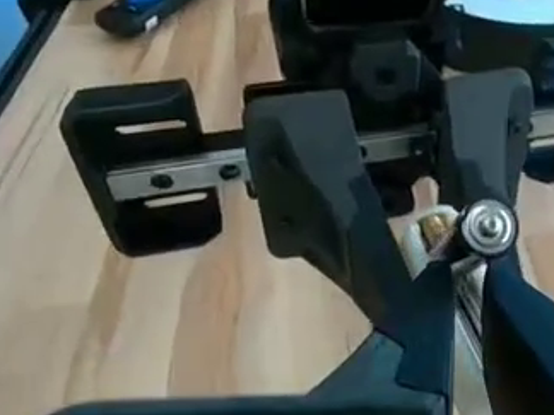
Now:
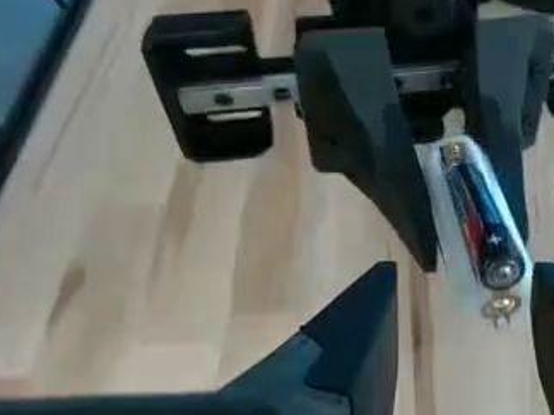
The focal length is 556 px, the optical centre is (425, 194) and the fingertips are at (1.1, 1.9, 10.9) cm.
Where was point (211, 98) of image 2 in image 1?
[146, 180]
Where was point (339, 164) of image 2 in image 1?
[298, 246]
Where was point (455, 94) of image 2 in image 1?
[424, 161]
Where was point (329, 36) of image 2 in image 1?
[282, 102]
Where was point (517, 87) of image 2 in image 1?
[496, 147]
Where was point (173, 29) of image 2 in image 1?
[100, 104]
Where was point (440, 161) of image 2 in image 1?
[419, 235]
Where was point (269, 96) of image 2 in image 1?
[215, 175]
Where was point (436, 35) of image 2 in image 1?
[400, 97]
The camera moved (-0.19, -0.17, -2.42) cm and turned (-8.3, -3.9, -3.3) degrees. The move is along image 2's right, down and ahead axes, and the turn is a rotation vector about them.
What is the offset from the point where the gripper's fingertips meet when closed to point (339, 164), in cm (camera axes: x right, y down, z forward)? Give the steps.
Match in image 1: (298, 246)
Lens distortion: small
With the camera's turn undone = (298, 246) rotated by (8.3, 3.9, 3.3) degrees = (337, 159)
Shift in y = 159 - 164 = -5 px, too small to triangulate
Depth by eye ≈ 19.5 cm
Right of the camera = (x - centre x) · depth / focal length = (339 - 425) · 19.5 / 556 = -3.0 cm
Down from the camera = (y - centre y) · depth / focal length = (164 - 194) · 19.5 / 556 = -1.1 cm
From the fingertips = (right, down, depth) - fingertips = (-3.0, -1.1, 19.5) - (1.1, 1.9, 10.9) = (-4.1, -3.0, 8.6) cm
Between the fingers? no
